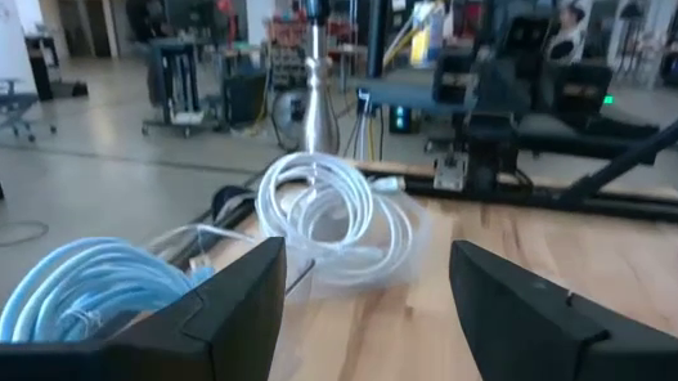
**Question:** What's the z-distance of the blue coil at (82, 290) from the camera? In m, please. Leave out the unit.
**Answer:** 0.29

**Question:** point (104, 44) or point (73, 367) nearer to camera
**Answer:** point (73, 367)

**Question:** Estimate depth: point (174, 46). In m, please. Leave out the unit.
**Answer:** 3.96

